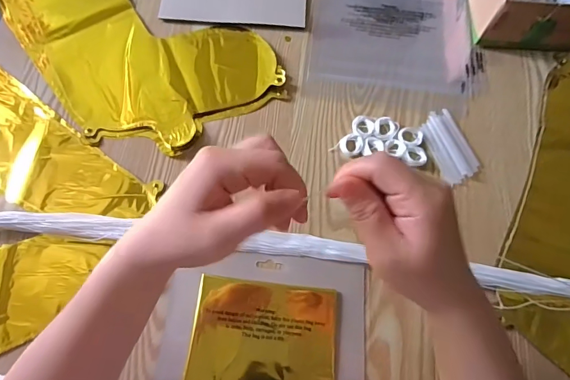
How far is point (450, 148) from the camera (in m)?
0.452
